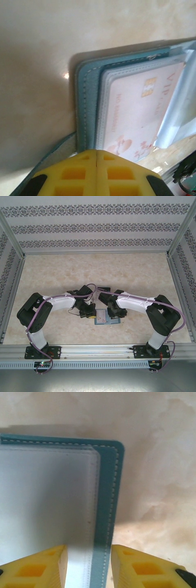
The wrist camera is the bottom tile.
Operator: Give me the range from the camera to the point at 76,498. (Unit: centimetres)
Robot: Roughly 9.2 cm from the viewpoint.
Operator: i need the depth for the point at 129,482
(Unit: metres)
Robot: The camera is 0.101 m from the point at 129,482.
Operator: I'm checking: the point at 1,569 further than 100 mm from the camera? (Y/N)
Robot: N
